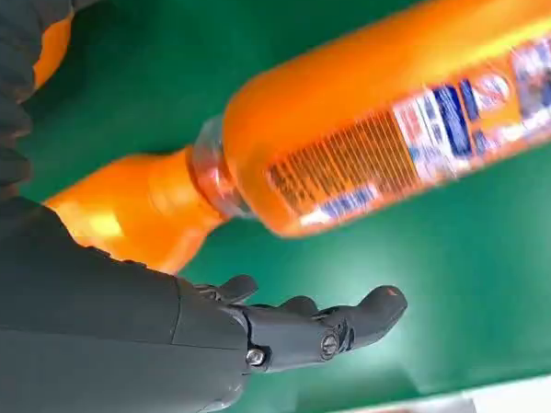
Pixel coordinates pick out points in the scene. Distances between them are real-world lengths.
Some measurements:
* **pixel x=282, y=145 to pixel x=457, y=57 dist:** 8.0cm
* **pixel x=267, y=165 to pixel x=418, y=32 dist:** 8.5cm
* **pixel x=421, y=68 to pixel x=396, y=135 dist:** 2.9cm
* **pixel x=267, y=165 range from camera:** 18.2cm
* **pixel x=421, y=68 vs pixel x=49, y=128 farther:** pixel x=49, y=128
